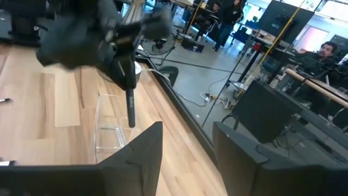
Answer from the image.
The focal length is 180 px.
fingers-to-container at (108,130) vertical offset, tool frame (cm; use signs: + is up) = -13
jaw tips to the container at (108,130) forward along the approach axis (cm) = 21
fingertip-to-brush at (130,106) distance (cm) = 19
